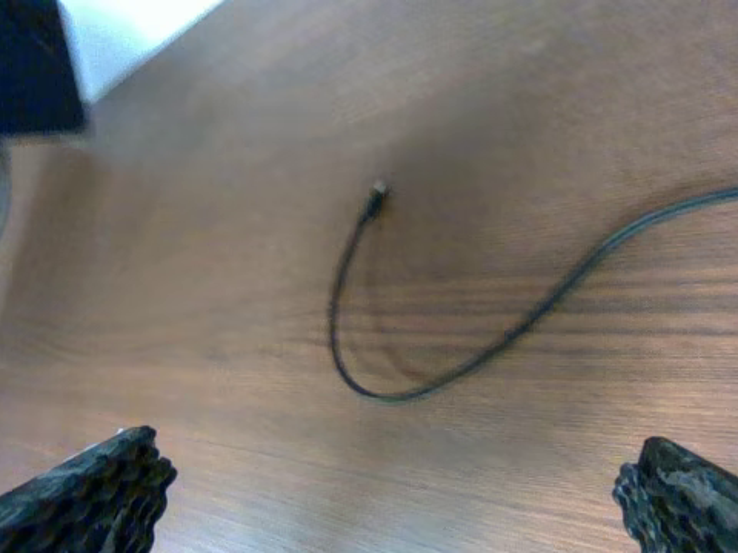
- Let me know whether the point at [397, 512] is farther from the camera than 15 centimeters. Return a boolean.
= True
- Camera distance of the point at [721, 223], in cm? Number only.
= 19.1
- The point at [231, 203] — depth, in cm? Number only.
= 45.0
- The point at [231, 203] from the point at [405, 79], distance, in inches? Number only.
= 7.7
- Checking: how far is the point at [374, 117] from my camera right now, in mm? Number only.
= 352
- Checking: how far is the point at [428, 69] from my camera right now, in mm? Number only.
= 328
